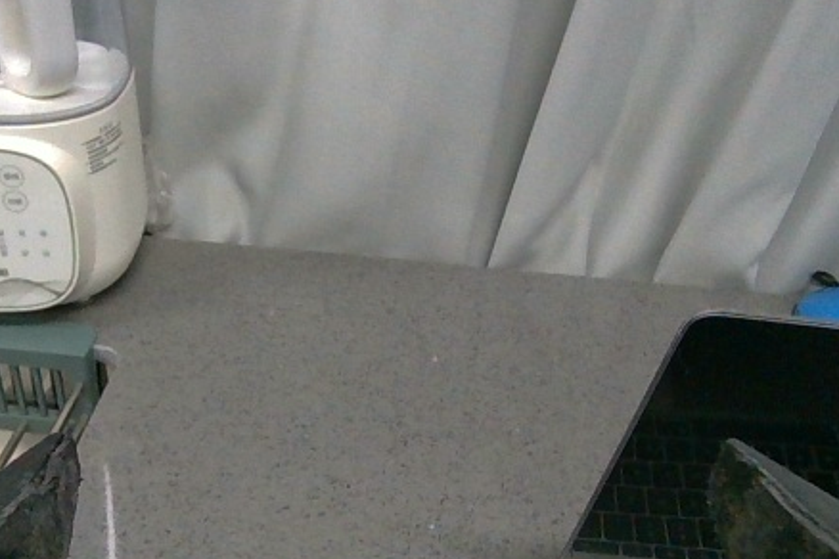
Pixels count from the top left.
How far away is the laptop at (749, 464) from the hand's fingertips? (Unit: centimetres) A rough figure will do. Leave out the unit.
4
